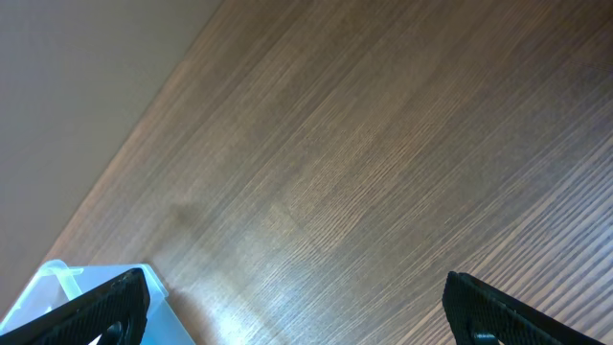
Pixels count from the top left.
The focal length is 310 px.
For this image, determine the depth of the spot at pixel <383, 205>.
363 mm
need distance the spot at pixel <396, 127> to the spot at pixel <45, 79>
448 mm
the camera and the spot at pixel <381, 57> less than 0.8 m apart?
yep
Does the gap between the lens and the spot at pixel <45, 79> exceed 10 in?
yep
